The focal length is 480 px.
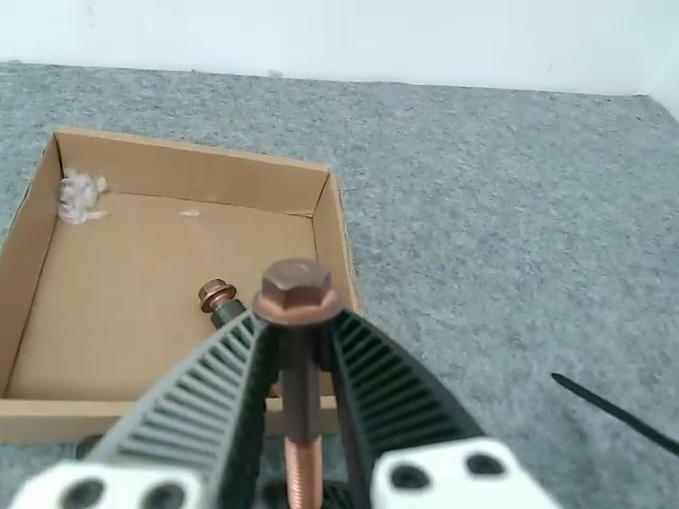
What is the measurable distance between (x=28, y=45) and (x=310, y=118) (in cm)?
20.8

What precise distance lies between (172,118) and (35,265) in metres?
0.159

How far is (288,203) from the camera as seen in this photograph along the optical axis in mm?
312

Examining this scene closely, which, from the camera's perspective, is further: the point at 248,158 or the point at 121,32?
the point at 121,32

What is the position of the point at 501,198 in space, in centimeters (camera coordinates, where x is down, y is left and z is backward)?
(-4.8, -13.5, -40.0)

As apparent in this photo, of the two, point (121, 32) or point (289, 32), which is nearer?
point (121, 32)

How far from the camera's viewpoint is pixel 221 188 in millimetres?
295

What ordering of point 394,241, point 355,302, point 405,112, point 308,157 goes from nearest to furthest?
1. point 355,302
2. point 394,241
3. point 308,157
4. point 405,112

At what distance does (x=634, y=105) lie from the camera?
60.5 cm

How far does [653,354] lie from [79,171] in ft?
1.255

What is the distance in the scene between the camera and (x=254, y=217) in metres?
0.306

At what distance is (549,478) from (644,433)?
0.266 ft

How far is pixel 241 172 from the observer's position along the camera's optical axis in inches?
11.36

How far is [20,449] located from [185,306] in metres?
0.092

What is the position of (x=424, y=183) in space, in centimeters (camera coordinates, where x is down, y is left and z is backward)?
(-5.8, -6.9, -38.6)

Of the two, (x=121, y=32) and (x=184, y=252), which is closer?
(x=184, y=252)

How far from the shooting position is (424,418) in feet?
0.285

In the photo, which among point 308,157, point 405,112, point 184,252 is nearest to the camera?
point 184,252

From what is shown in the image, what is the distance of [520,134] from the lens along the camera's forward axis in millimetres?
478

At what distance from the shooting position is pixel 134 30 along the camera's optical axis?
355mm

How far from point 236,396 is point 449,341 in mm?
217

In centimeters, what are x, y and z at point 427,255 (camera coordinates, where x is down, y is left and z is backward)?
(-0.1, -6.1, -33.3)

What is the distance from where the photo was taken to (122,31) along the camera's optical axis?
35.2 centimetres
